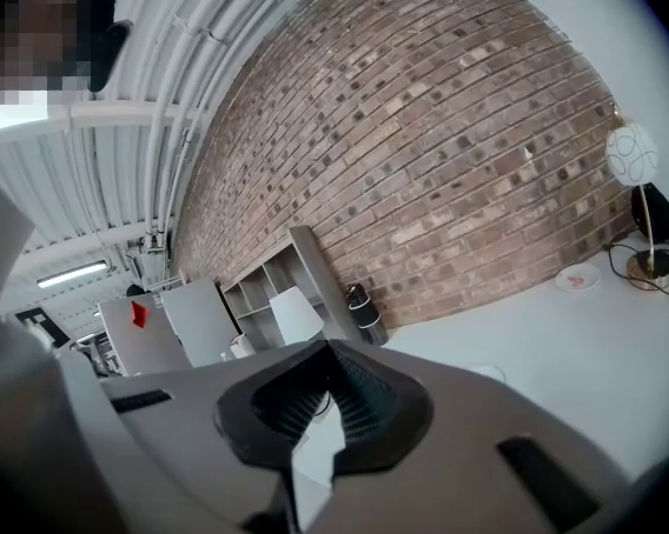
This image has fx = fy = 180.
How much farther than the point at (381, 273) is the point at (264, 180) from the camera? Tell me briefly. Just about 16.5 centimetres.
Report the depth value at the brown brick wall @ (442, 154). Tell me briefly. Around 45.3 centimetres.
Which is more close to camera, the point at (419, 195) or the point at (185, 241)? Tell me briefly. The point at (419, 195) is in front.
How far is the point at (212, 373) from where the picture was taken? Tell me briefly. Depth: 6.1 centimetres.
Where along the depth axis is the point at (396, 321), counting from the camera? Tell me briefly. It's roughly 72.2 centimetres from the lens.
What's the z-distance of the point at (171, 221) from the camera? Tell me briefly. I'd estimate 200.8 centimetres.
